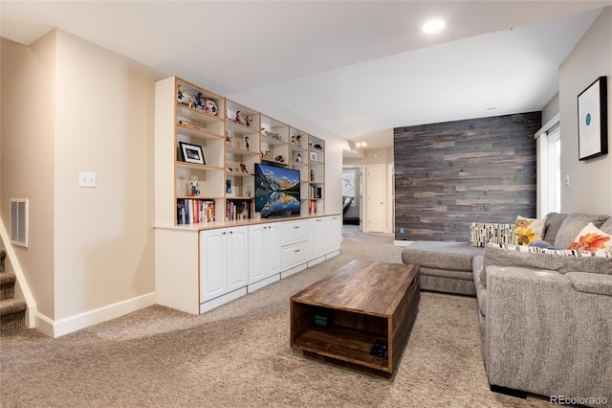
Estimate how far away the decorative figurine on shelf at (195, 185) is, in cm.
317.0
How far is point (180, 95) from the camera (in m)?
2.90
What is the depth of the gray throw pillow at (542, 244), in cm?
194.1
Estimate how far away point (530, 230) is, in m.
2.90
